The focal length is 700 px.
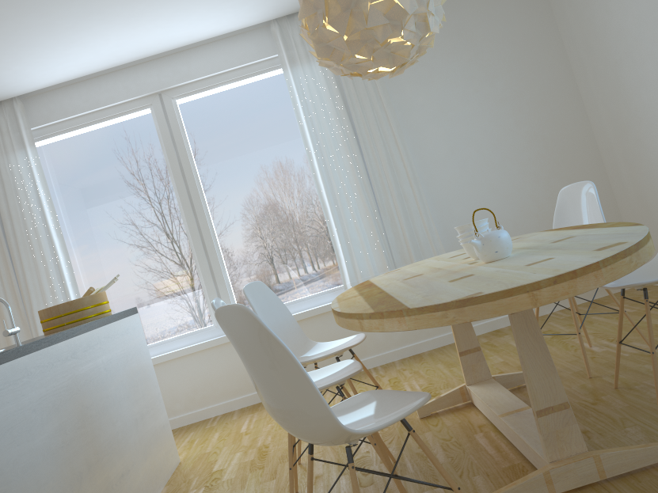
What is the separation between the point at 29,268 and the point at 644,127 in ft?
14.4

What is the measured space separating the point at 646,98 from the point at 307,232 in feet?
8.20

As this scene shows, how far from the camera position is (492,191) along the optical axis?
5.28 meters

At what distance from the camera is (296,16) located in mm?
5188

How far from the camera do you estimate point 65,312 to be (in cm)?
378

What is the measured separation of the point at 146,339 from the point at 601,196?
11.8 feet

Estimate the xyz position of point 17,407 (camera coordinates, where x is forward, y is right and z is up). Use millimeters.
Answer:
(2431, -1070, -551)

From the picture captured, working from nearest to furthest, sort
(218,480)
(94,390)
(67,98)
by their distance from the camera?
1. (94,390)
2. (218,480)
3. (67,98)

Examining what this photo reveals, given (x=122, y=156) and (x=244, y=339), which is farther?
(x=122, y=156)

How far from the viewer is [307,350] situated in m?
3.72

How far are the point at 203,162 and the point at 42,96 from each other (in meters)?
1.32

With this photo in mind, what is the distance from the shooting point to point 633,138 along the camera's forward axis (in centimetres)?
471

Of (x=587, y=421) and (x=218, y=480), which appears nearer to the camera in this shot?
(x=587, y=421)

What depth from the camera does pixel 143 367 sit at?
401cm

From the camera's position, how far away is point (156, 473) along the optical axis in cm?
371

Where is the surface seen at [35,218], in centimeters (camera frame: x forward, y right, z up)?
(513, -217, 20)

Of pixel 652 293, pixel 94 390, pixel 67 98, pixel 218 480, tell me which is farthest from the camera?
pixel 67 98

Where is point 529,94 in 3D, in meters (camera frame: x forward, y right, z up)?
(5.28, 1.52, 1.15)

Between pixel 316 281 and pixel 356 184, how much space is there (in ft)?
2.64

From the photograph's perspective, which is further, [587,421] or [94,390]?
[94,390]

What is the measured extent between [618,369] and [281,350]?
1.91 meters

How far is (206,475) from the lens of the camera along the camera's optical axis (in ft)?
12.4

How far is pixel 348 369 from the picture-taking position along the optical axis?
2.90 metres
